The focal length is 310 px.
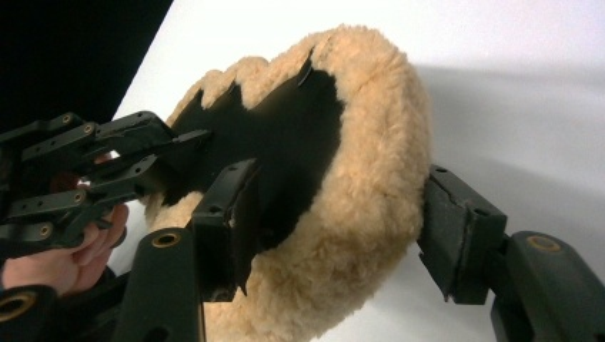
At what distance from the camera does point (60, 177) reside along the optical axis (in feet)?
0.675

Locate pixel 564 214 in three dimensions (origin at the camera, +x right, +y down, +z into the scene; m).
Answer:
(0.109, 0.018, 0.128)

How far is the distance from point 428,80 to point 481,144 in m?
0.052

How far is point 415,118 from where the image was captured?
83 mm

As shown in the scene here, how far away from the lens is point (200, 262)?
6.9cm

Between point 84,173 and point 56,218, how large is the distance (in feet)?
0.161

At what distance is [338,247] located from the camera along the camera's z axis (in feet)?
0.299

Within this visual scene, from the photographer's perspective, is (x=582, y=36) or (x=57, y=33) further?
(x=57, y=33)

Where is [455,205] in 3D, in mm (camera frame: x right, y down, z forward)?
(36, 8, 72)

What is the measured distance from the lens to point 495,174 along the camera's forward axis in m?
0.148

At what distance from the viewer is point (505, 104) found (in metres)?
0.154

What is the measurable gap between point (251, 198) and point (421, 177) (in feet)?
0.147

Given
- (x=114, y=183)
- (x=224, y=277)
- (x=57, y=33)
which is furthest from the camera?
(x=57, y=33)

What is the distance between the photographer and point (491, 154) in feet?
0.497

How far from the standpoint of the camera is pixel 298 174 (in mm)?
104

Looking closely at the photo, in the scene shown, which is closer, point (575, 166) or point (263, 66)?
point (575, 166)

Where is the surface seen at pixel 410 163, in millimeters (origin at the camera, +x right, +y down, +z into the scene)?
(31, -2, 88)

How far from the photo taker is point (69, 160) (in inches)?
7.58

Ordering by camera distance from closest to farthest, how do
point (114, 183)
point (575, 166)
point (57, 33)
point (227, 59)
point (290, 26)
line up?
point (575, 166) → point (114, 183) → point (290, 26) → point (227, 59) → point (57, 33)

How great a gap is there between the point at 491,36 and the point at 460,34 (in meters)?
0.017

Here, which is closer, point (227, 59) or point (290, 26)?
point (290, 26)

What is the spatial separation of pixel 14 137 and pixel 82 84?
0.361 meters

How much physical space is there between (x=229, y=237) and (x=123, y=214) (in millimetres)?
209
